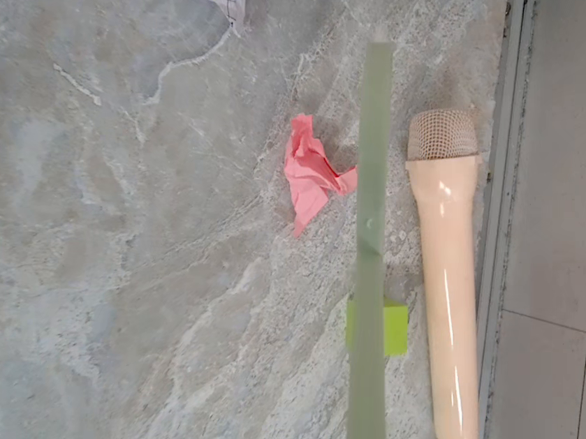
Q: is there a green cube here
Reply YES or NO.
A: YES
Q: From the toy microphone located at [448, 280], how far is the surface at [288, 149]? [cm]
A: 13.0
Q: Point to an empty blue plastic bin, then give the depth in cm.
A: Not in the image
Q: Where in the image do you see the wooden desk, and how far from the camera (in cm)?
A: Not found
